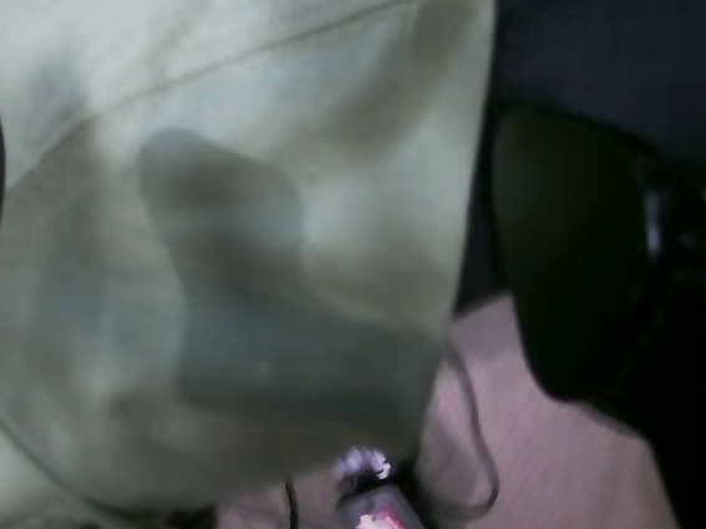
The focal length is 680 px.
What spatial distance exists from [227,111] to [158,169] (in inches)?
0.94

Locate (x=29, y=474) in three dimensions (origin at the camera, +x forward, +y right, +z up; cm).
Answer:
(18.1, -8.9, -5.8)

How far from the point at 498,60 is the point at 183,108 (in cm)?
6.9

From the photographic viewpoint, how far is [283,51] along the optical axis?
0.141 metres

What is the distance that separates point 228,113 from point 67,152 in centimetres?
4.6

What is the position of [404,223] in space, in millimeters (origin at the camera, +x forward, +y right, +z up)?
(150, 10, 9)

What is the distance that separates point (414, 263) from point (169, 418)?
7.3 centimetres

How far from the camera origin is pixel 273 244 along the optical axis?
15.9 centimetres

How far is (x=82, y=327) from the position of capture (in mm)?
171

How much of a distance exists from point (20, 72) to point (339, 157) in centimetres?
8.5

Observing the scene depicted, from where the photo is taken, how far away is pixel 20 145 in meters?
0.165

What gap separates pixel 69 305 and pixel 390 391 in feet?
0.276

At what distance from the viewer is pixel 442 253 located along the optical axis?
0.150 meters

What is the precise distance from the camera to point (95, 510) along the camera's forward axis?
0.590ft

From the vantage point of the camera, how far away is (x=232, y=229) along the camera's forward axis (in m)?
0.160

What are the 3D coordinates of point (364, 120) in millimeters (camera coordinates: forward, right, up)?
(146, 2, 31)

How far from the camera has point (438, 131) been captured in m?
0.144

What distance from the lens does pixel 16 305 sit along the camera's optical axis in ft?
0.570
